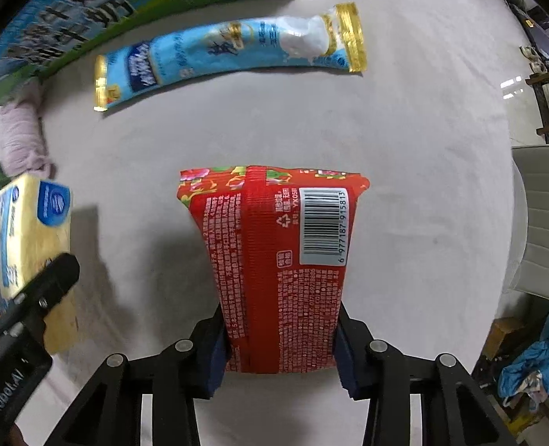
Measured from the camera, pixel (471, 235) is 10.8 centimeters away.
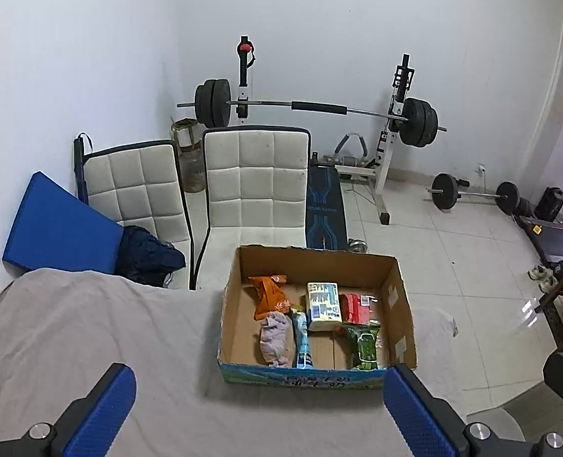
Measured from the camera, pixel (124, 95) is 134.9 centimeters away.
